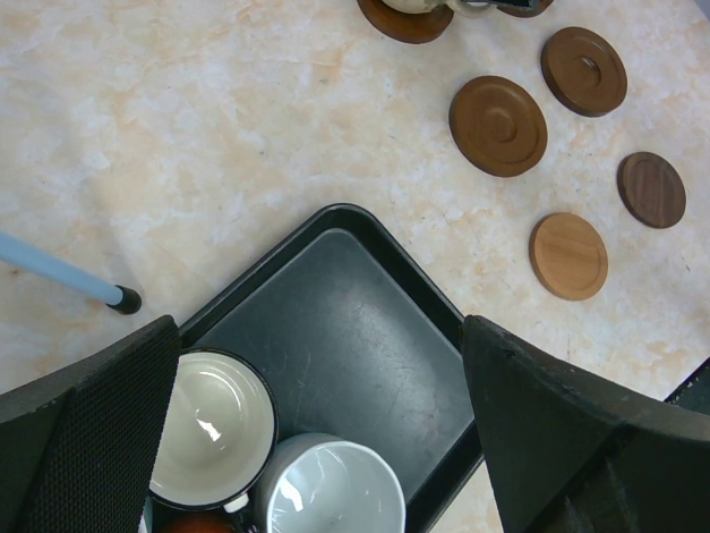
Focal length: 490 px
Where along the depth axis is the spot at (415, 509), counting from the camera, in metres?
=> 0.392 m
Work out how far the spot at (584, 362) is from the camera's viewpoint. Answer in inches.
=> 19.2 in
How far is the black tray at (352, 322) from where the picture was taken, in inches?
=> 16.5 in
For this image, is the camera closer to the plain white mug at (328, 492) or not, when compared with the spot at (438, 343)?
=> Yes
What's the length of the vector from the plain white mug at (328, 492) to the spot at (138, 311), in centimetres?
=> 20.1 cm
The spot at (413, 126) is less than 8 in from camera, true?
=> No
